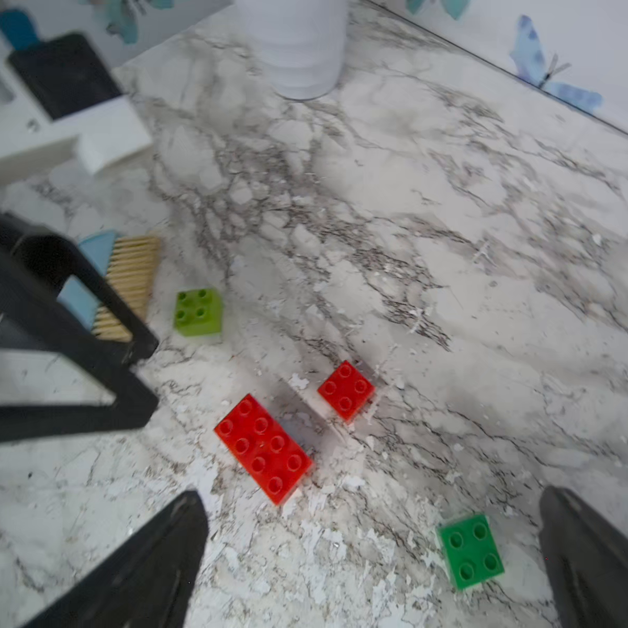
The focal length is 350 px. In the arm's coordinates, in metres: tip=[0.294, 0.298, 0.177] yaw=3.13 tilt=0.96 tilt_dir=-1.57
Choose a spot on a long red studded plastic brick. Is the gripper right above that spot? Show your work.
Long red studded plastic brick: pixel (256, 439)
Going straight down, the gripper lands at: (368, 514)
Offset right in the picture ≈ -0.073 m
Offset up in the picture ≈ 0.039 m
Picture right, in the arm's axes = (cos(yaw), sin(yaw)) = (cos(3.13), sin(3.13)) = (-1.000, 0.012)
Picture up, in the arm's axes = (-sin(yaw), cos(yaw)) = (-0.012, -1.000)
Move = offset right × picture right + offset up × picture up = -0.073 × (-1.000, 0.012) + 0.039 × (-0.012, -1.000) = (0.073, -0.040) m
New position = tip + move = (0.294, 0.298) + (0.073, -0.040) = (0.367, 0.258) m
Distance to move = √(0.073² + (-0.040)²) = 0.083 m
Lined up (within 0.02 m)? 0.083 ≥ 0.02, so no
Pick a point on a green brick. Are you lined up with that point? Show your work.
Green brick: pixel (469, 544)
Going straight down, the gripper lands at: (368, 514)
Offset right in the picture ≈ 0.062 m
Offset up in the picture ≈ -0.014 m
Picture right, in the arm's axes = (cos(yaw), sin(yaw)) = (cos(3.13), sin(3.13)) = (-1.000, 0.012)
Picture up, in the arm's axes = (-sin(yaw), cos(yaw)) = (-0.012, -1.000)
Move = offset right × picture right + offset up × picture up = 0.062 × (-1.000, 0.012) + (-0.014) × (-0.012, -1.000) = (-0.062, 0.015) m
New position = tip + move = (0.294, 0.298) + (-0.062, 0.015) = (0.232, 0.313) m
Distance to move = √((-0.062)² + 0.015²) = 0.064 m
Lined up (within 0.02 m)? 0.064 ≥ 0.02, so no
